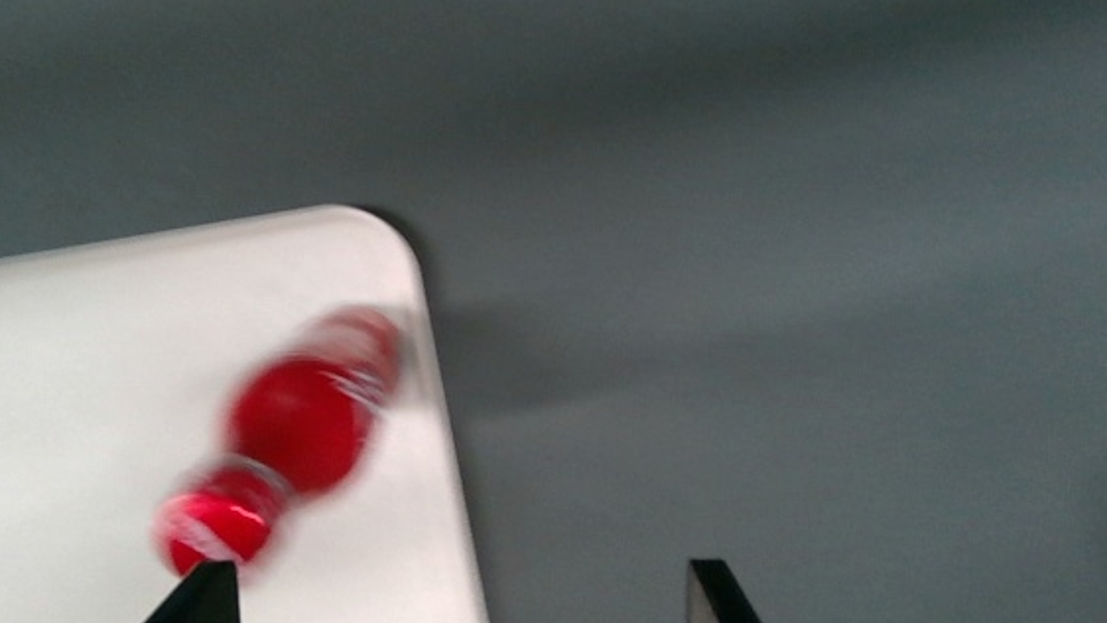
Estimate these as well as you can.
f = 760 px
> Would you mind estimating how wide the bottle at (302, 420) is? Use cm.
4.4
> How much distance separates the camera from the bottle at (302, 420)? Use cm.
25.0
